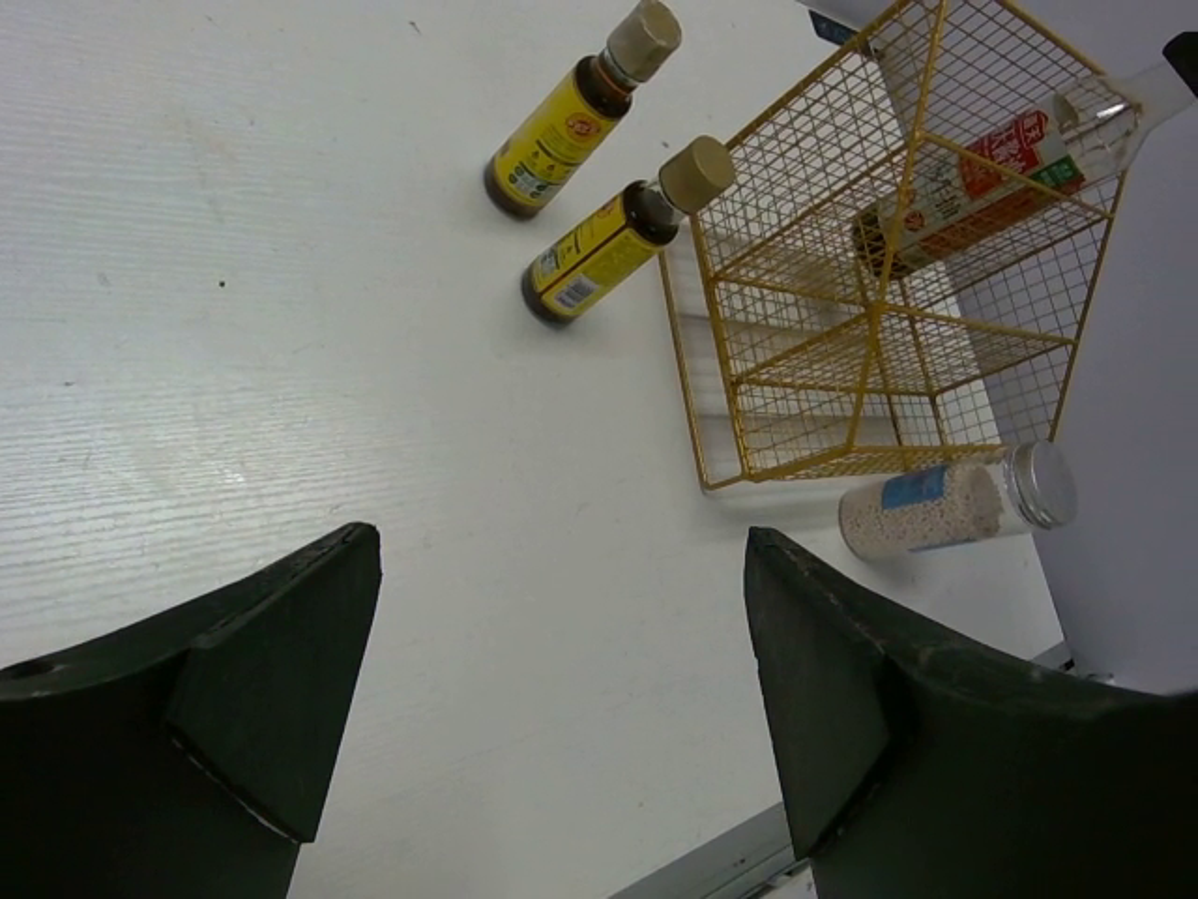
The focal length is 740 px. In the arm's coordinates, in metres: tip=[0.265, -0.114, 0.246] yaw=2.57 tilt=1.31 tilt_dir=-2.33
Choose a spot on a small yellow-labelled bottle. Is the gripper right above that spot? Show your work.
Small yellow-labelled bottle: at (629, 229)
Going straight down, the gripper lands at: (278, 647)
Error right in the picture ≈ 0.117 m
Error up in the picture ≈ 0.208 m
Picture right, in the arm's axes = (cos(yaw), sin(yaw)) = (cos(2.57), sin(2.57)) = (-0.841, 0.541)
Picture up, in the arm's axes = (-sin(yaw), cos(yaw)) = (-0.541, -0.841)
Move = error right × picture right + error up × picture up = 0.117 × (-0.841, 0.541) + 0.208 × (-0.541, -0.841) = (-0.211, -0.112) m
Target = tip + move = (0.265, -0.114) + (-0.211, -0.112) = (0.054, -0.226) m
Distance to move = √((-0.211)² + (-0.112)²) = 0.239 m
Lined up (within 0.02 m)? 0.239 ≥ 0.02, so no
